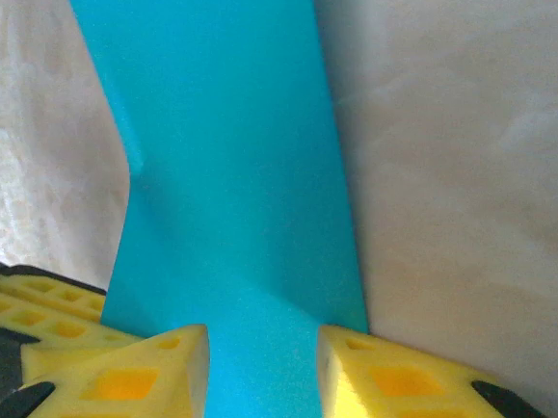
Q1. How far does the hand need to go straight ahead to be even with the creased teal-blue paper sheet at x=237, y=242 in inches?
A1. 0.8 inches

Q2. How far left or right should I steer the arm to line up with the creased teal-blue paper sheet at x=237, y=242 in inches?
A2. left: 0.3 inches

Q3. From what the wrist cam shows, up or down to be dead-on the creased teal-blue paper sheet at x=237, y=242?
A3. up

